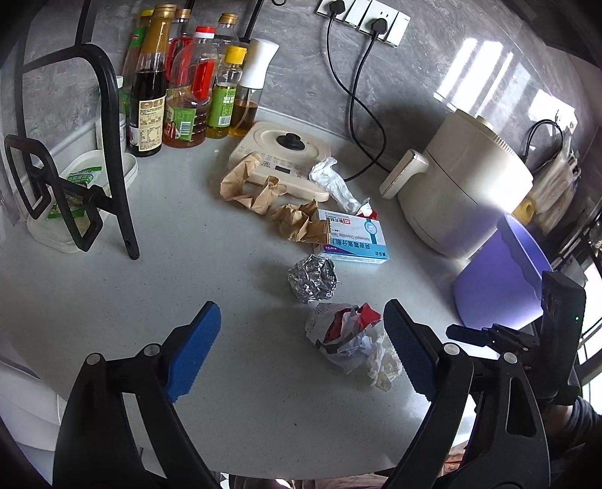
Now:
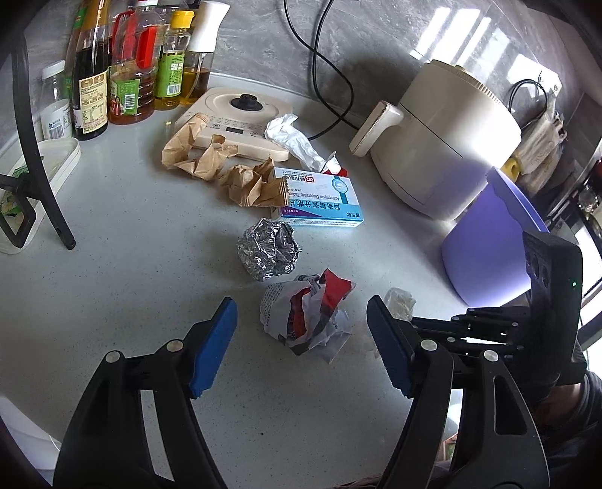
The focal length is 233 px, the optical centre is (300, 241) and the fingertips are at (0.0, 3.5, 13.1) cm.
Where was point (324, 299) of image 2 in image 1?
[358, 319]
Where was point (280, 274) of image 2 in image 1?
[320, 299]
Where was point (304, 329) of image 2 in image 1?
[339, 335]
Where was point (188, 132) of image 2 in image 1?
[243, 169]
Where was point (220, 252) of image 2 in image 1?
[272, 277]
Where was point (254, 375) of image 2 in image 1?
[294, 376]
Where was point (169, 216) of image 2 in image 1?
[228, 242]
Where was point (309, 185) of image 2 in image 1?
[346, 226]
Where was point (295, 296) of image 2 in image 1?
[338, 312]
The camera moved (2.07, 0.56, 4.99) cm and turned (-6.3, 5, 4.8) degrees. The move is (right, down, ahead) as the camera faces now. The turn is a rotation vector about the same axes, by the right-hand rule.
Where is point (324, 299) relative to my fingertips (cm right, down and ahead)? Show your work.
In image 1: (358, 319)
Lens distortion: too large to triangulate
Depth: about 13.4 cm
Right of the camera = (x - centre x) * depth / focal length = (324 - 300) * 13.4 / 233 = 1.4 cm
Down from the camera = (y - centre y) * depth / focal length = (299 - 241) * 13.4 / 233 = 3.3 cm
Offset = (right, down, depth) - fingertips = (1.4, 3.3, 13.4) - (0.0, 3.5, 13.1) = (1.4, -0.2, 0.3) cm
Between the fingers? yes
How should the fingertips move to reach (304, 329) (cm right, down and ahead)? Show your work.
In image 1: (339, 335)
Lens distortion: too large to triangulate
Depth: about 13.1 cm
Right of the camera: about 0.2 cm
Down from the camera: about 5.2 cm
Offset = (right, down, depth) - fingertips = (0.2, 5.2, 13.1) - (0.0, 3.5, 13.1) = (0.2, 1.7, 0.0) cm
Between the fingers? maybe
